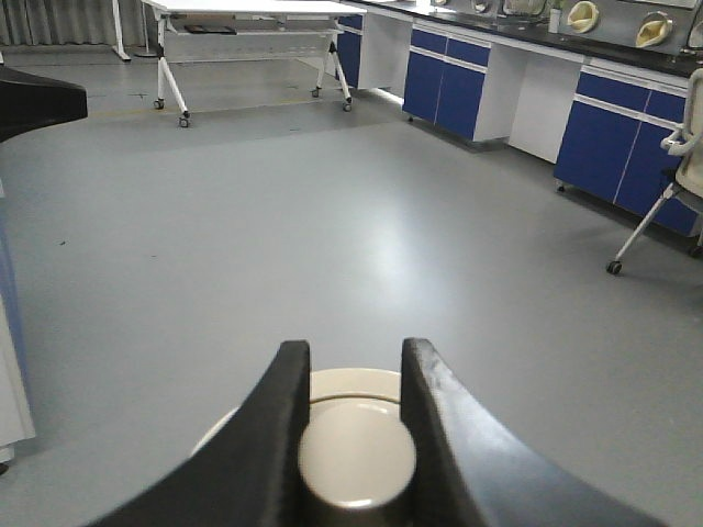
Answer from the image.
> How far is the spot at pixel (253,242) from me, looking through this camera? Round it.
About 91 inches
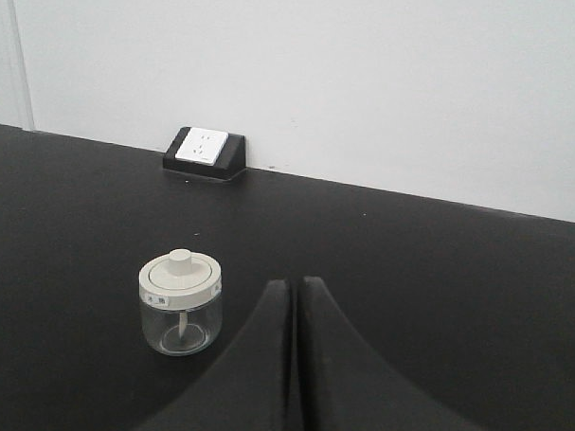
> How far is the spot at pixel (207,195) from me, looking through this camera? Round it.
About 33 inches
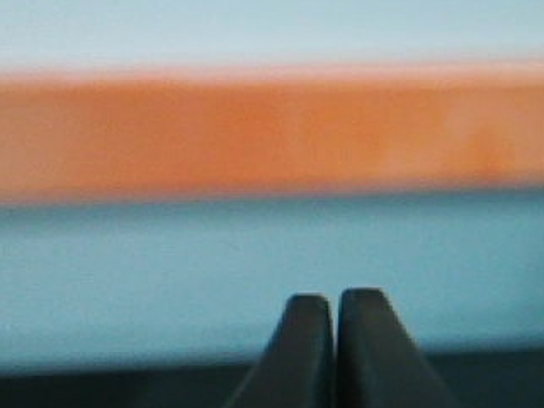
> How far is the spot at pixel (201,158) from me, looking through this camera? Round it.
About 7 inches
